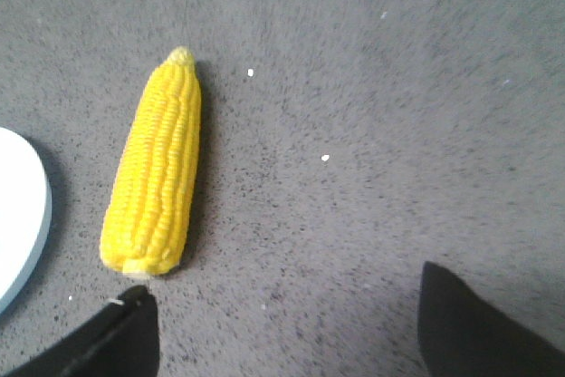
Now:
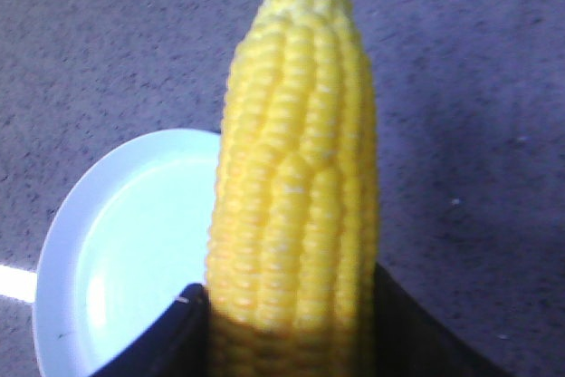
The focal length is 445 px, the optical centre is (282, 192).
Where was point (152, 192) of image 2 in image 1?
out of view
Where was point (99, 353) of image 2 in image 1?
out of view
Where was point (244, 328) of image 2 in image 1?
on the gripper
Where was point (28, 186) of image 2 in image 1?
out of view
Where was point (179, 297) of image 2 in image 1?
on the gripper
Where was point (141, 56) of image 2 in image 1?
out of view
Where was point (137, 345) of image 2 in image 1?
on the gripper
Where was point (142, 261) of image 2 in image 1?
out of view
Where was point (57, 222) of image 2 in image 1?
out of view
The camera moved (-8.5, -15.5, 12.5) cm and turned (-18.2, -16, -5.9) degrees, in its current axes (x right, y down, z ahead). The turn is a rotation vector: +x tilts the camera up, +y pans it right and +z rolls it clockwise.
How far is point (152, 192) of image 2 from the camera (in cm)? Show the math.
In image 1: out of view, so can't triangulate
Depth ≈ 27.1 cm
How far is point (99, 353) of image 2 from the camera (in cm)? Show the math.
In image 1: out of view, so can't triangulate
Depth ≈ 26.4 cm
